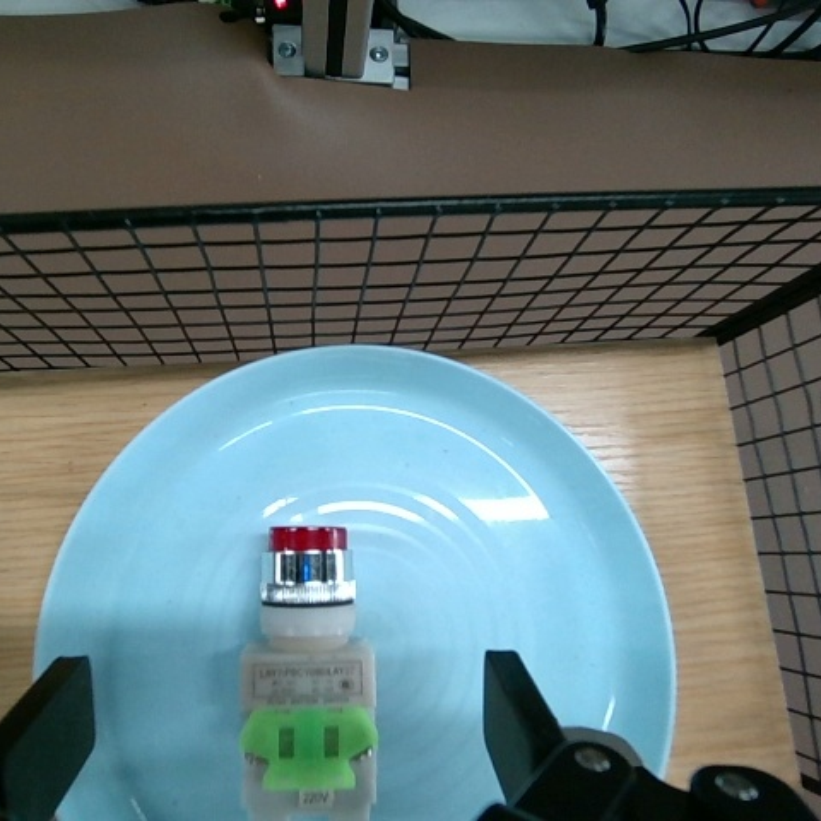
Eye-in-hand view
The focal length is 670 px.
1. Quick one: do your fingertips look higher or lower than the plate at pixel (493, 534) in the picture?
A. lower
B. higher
A
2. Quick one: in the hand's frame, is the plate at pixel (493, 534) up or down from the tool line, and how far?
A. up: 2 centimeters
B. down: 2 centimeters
A
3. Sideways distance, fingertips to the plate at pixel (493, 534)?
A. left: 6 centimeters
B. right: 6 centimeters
B
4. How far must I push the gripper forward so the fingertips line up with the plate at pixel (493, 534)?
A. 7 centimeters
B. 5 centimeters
B
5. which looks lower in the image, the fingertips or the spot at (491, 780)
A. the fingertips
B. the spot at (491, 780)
B
